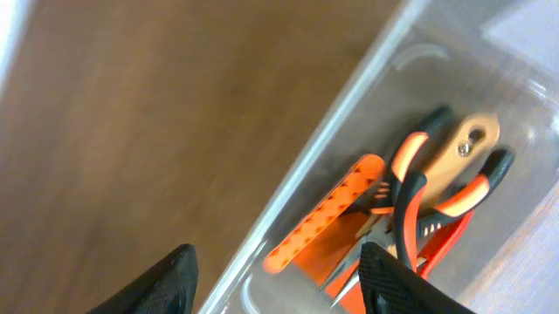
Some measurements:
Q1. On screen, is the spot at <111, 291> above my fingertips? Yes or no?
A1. No.

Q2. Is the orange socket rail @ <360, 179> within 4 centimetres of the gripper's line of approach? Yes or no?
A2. no

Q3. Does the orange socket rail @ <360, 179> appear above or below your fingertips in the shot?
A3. In the shot, the orange socket rail @ <360, 179> is above the fingertips.

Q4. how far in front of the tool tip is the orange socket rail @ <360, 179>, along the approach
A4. The orange socket rail @ <360, 179>: 10.8 centimetres.

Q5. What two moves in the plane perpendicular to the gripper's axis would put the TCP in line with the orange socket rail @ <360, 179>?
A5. Move the gripper 5.9 centimetres right and 3.2 centimetres down.

